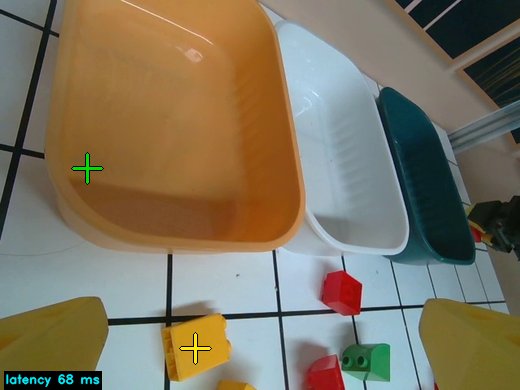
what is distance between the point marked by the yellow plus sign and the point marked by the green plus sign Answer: Approx. 0.136 meters
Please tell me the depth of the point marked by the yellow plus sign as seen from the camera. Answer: Approx. 0.202 meters
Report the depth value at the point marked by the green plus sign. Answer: Approx. 0.211 meters
